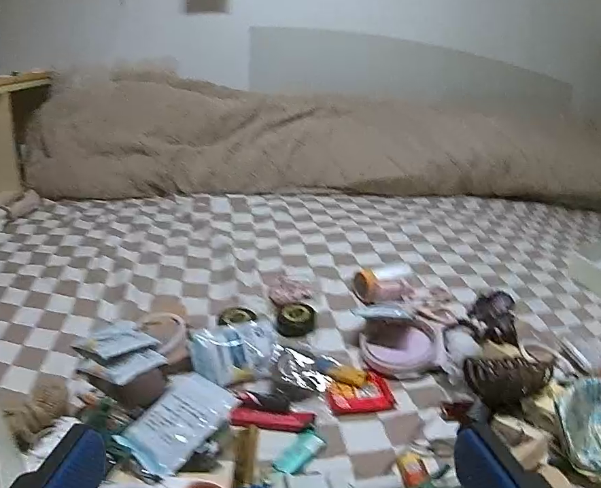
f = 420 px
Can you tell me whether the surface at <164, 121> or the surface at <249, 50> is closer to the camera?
The surface at <164, 121>, it seems.
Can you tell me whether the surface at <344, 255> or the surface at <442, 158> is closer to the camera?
The surface at <344, 255>, it seems.
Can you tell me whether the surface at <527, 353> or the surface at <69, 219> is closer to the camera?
The surface at <527, 353>, it seems.
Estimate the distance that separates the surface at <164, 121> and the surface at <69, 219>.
Straight line: 31.5 centimeters.
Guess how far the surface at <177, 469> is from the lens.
Roughly 28.3 centimeters from the viewpoint.
